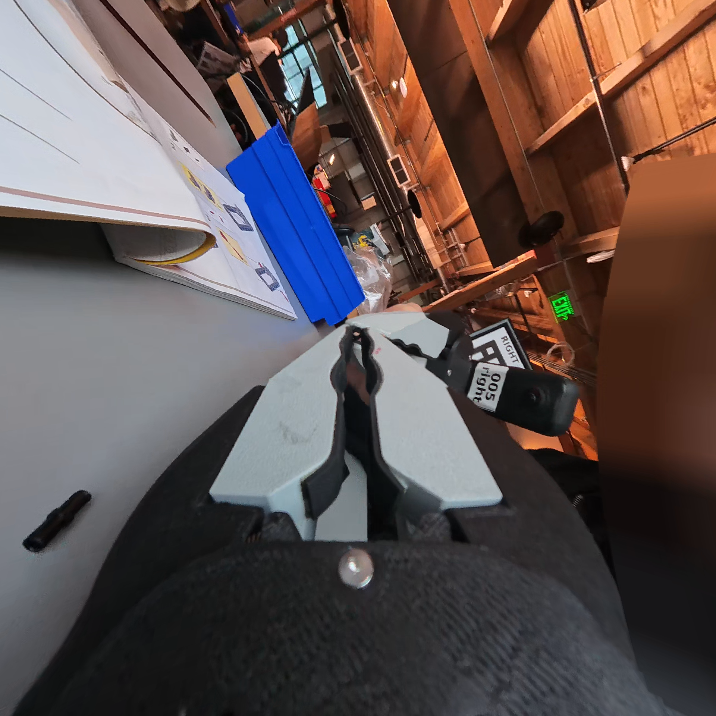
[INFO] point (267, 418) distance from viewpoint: 84 mm
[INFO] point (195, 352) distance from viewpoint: 178 mm
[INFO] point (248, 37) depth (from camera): 4262 mm
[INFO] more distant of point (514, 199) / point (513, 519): point (514, 199)
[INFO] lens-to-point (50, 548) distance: 81 mm
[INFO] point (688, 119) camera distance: 2241 mm
